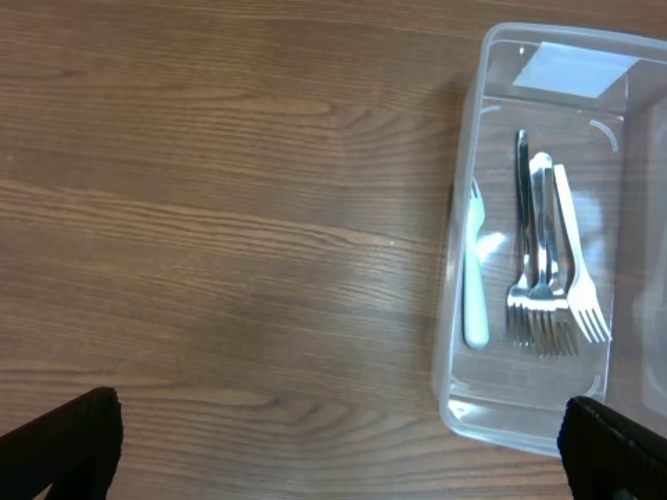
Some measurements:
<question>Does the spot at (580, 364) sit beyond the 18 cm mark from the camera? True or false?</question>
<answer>True</answer>
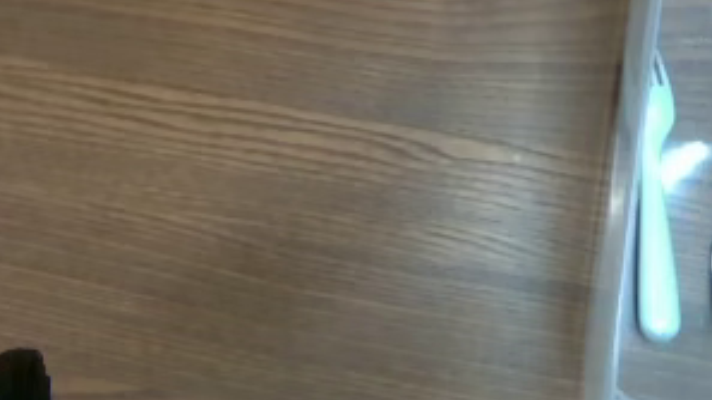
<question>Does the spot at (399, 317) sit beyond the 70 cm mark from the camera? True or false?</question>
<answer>False</answer>
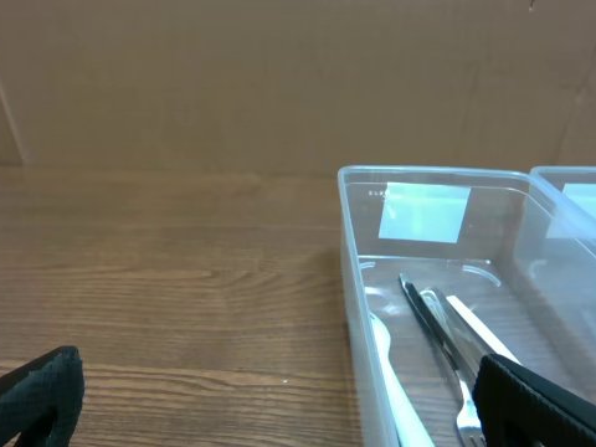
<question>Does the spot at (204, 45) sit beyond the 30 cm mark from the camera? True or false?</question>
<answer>True</answer>
